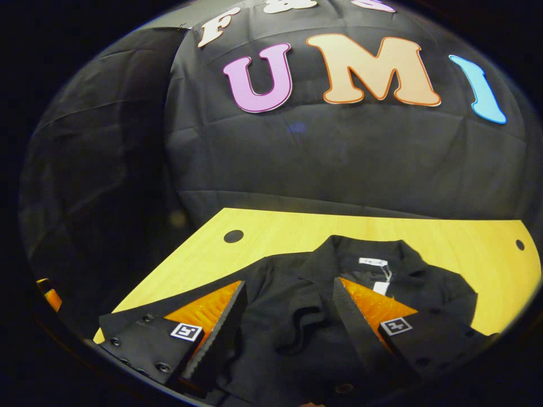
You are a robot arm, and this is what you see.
Prompt: distance point (227, 182) and the black collared garment located at (322, 339)
Response: Around 782mm.

Prompt: distance point (280, 354) and point (378, 164)
Response: Around 567mm.

Prompt: distance point (179, 142) and point (145, 190)
Response: Around 355mm.

Prompt: distance point (371, 315) and point (383, 252)
Response: Around 277mm.

Prompt: What is the distance between the camera and the black collared garment located at (322, 339)?
Response: Around 174mm.

Prompt: Camera-to-point (227, 182) range?
Response: Around 839mm.

Prompt: Tell which is farther away: point (280, 354) or point (145, 190).
Response: Point (145, 190).

Prompt: Range to point (383, 252)?
Response: Around 299mm.

